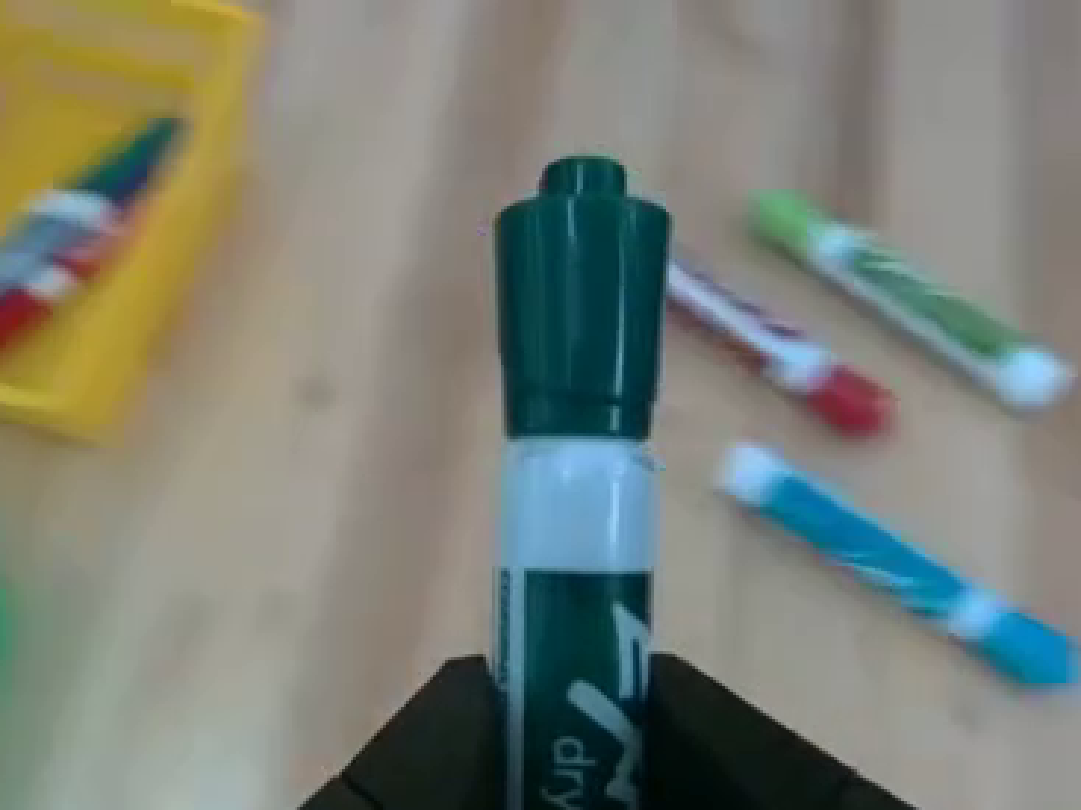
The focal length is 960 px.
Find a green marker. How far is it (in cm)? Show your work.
Position in the image: (964, 337)
Opposite edges: (759, 198), (1055, 396)
Size in the image = sqrt((1055 - 759)**2 + (396 - 198)**2) = 356 px
Actual size ~ 12.3 cm
Distance = focal length * actual size / size in the image = 960 * 12.3 / 356 = 33.2 cm
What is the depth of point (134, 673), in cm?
29.1
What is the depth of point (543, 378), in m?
0.092
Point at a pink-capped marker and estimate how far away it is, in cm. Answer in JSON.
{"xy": [787, 357], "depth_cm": 31.9}
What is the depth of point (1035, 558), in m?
0.313
